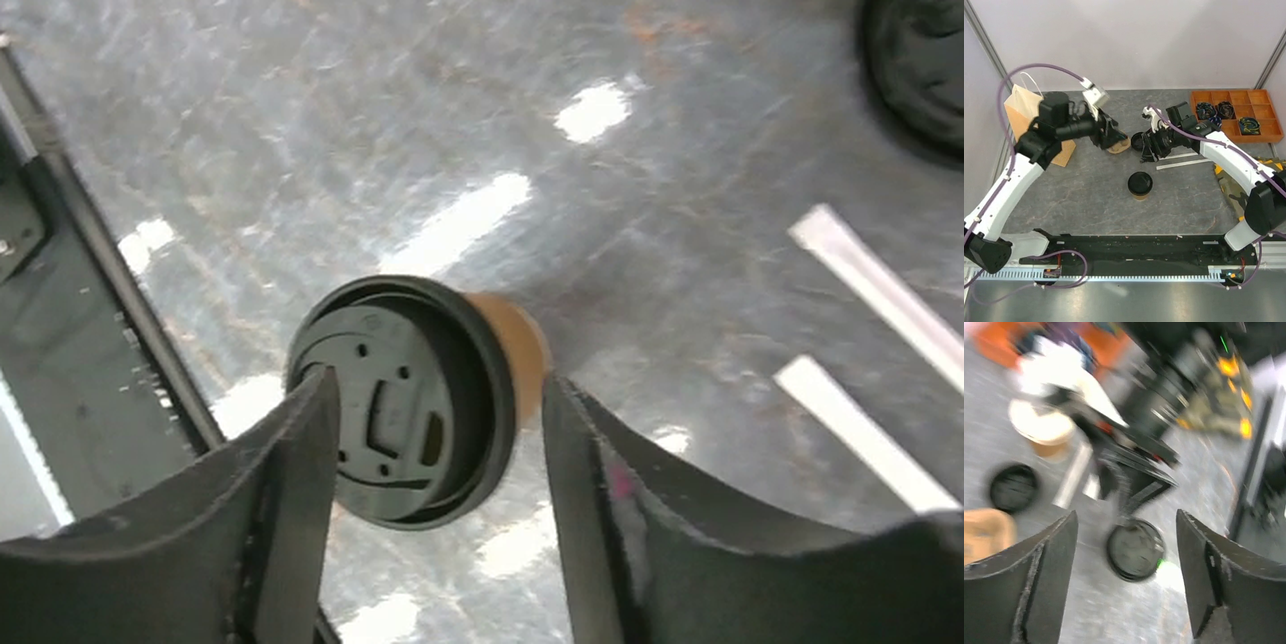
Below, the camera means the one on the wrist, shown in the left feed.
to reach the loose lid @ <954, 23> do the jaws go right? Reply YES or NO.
YES
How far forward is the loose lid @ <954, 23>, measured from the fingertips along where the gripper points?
13.9 cm
